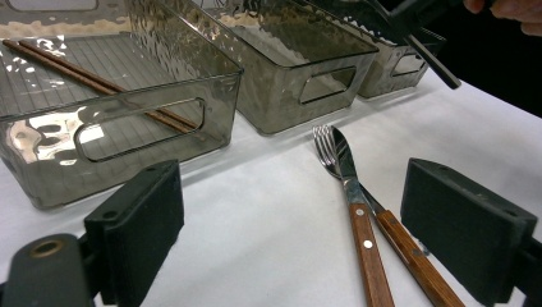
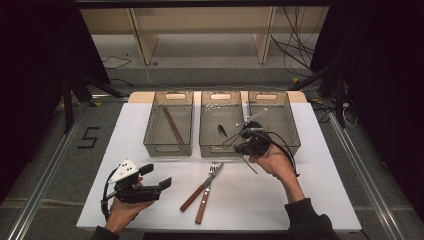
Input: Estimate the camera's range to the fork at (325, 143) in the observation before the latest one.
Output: 28.0 centimeters
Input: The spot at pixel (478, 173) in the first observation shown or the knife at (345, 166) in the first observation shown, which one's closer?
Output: the knife at (345, 166) in the first observation shown
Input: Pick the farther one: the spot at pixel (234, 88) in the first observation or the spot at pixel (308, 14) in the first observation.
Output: the spot at pixel (308, 14) in the first observation
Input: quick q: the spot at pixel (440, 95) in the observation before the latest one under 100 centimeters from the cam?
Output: yes
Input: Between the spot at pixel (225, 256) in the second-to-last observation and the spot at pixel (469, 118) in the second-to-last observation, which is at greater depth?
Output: the spot at pixel (469, 118) in the second-to-last observation
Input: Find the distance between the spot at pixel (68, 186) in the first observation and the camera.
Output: 17.4 centimeters
